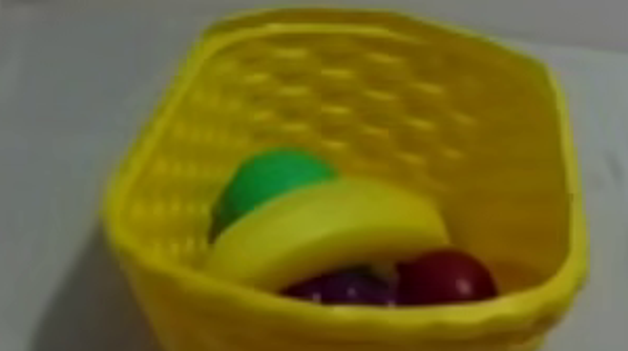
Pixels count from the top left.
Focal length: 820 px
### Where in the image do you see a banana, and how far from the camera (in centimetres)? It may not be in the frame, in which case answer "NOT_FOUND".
[322, 234], 34.1 centimeters

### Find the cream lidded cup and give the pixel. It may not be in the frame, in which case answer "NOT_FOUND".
NOT_FOUND

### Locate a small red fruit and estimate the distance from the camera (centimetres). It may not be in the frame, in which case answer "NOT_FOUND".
[446, 278], 34.5 centimeters

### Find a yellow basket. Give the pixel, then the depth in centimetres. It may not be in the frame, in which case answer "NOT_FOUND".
[421, 122], 44.9 centimeters

